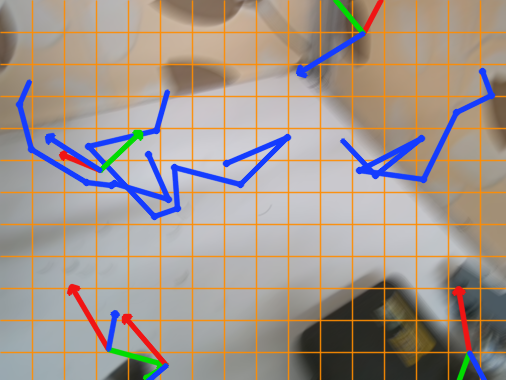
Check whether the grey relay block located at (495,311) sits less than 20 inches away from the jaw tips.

Yes.

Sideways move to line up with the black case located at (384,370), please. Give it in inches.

Right by 2.5 inches.

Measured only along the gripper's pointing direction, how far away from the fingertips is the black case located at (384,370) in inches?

2.6 inches.

